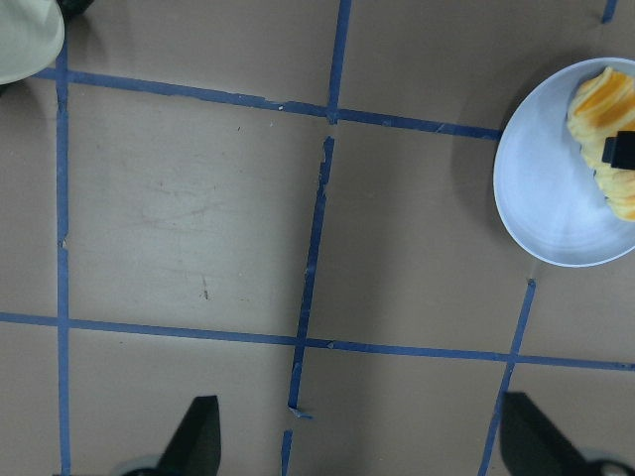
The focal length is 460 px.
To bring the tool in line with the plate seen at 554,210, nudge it right.
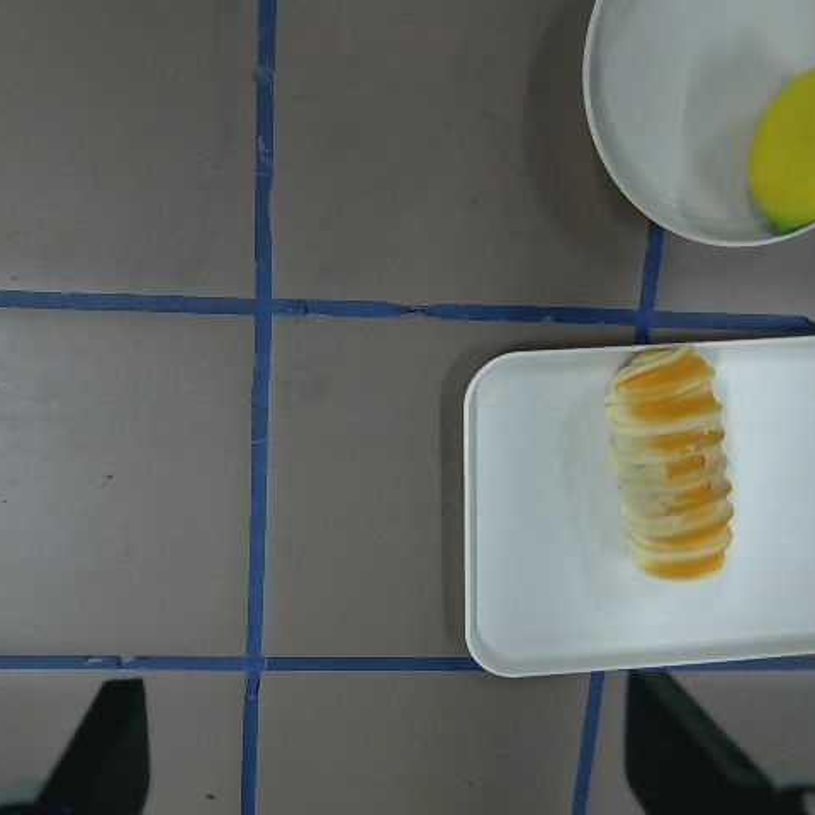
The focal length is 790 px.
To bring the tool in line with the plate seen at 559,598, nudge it right.
